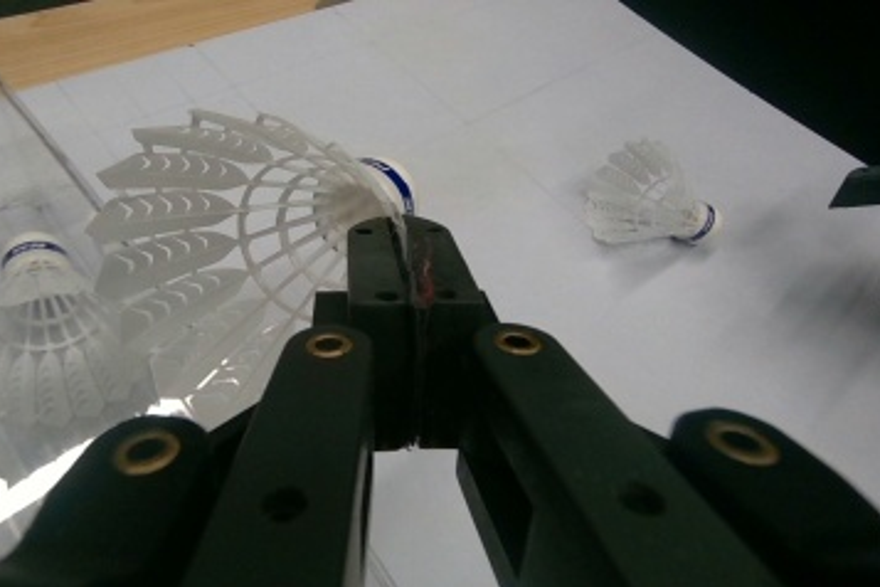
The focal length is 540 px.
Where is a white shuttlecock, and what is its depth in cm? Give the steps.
Position in the image: (642, 205)
Endpoints: (654, 141), (654, 238)
Apparent size = 238 - 141 = 97 px
True size: about 5.6 cm
Depth = focal length * true size / apparent size = 540 * 5.6 / 97 = 31.2 cm
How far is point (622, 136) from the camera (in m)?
0.394
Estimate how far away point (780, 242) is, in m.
0.361
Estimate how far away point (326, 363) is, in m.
0.075
